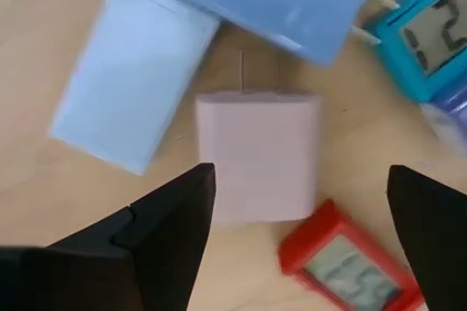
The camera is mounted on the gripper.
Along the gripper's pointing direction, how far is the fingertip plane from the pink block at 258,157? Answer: About 0.018 m.
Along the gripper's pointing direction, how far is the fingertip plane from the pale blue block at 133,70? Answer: About 0.023 m.
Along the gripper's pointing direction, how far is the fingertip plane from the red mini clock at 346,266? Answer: About 0.034 m.
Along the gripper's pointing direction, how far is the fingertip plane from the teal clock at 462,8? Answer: About 0.048 m.
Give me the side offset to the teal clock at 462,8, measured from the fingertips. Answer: Right 0.066 m.
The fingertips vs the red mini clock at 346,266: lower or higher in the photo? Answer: Higher.
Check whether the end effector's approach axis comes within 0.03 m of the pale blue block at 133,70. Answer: No.
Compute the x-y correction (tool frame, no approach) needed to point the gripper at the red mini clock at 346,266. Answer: Right 0.027 m, down 0.066 m.
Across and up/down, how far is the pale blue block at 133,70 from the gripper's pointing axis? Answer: Left 0.056 m, up 0.029 m.
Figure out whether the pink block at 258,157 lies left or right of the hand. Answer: Left.
